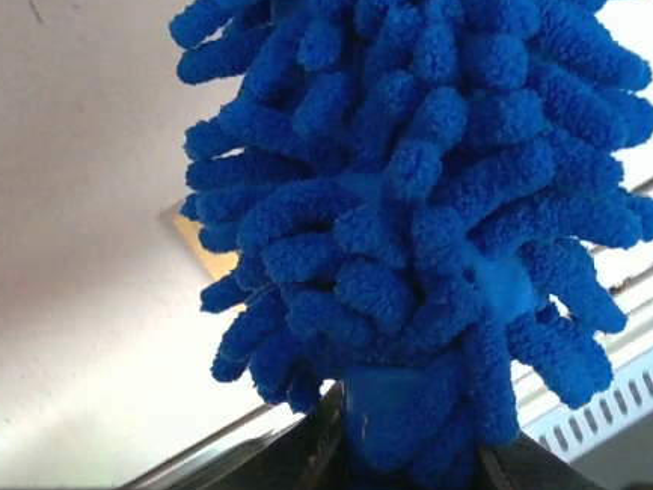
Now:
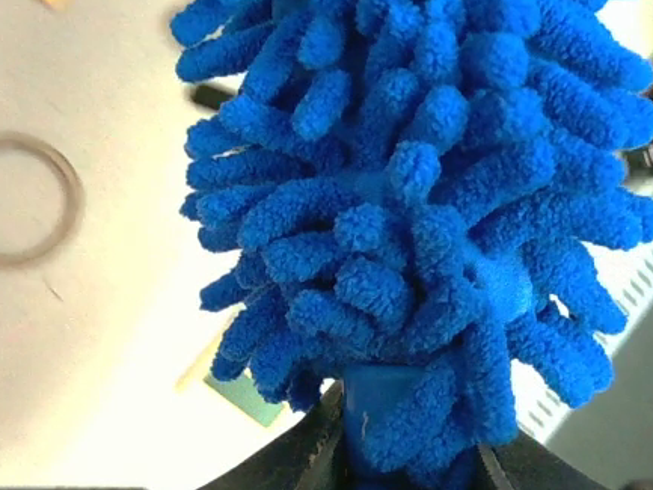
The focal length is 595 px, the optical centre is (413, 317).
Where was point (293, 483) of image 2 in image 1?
on the gripper
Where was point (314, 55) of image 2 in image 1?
moved
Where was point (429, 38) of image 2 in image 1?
moved
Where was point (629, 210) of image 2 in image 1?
moved
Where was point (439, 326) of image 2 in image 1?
moved
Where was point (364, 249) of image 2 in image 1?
moved
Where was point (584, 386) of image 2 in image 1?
moved
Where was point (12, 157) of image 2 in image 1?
out of view
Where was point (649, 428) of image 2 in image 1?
out of view
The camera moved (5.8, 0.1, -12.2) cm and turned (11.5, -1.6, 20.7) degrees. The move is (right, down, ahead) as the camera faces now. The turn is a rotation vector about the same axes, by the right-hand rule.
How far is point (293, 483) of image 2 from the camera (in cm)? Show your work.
Match in image 1: it moves with the camera, so can't triangulate
Depth ≈ 8.2 cm
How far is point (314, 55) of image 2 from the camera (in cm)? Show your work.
Match in image 1: it moved, so can't triangulate
Depth ≈ 10.0 cm
